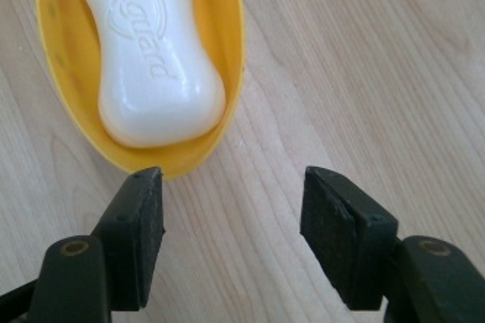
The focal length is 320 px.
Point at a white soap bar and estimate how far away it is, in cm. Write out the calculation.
Position in the image: (162, 100)
Edge pixels: (102, 75), (211, 64)
Apparent span = √((211 − 102)² + (75 − 64)²) = 110 px
Physical span ≈ 4.2 cm
Depth = focal length × physical span ÷ apparent span = 320 × 4.2 ÷ 110 = 12.2 cm
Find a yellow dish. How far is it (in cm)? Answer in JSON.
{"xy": [70, 40], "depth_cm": 13.1}
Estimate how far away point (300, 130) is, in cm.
17.3
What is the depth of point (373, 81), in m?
0.17
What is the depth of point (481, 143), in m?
0.17
